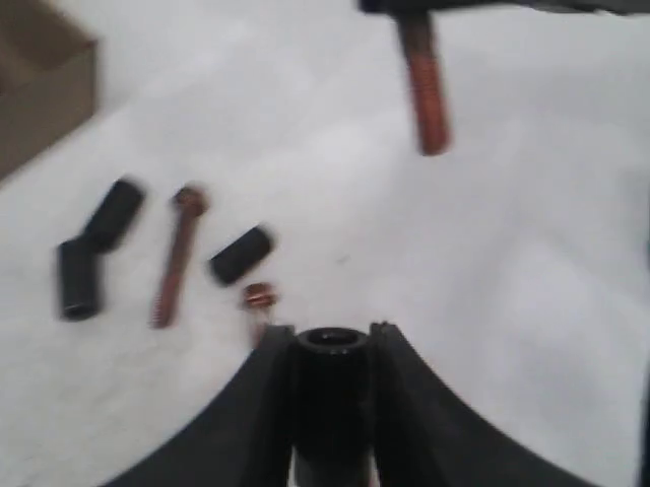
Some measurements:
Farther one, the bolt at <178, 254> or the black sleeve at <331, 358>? The bolt.
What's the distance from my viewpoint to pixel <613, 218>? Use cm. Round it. Roughly 46 cm.
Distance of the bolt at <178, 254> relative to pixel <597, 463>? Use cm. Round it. Roughly 28 cm.
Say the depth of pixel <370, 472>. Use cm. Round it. Roughly 10 cm.
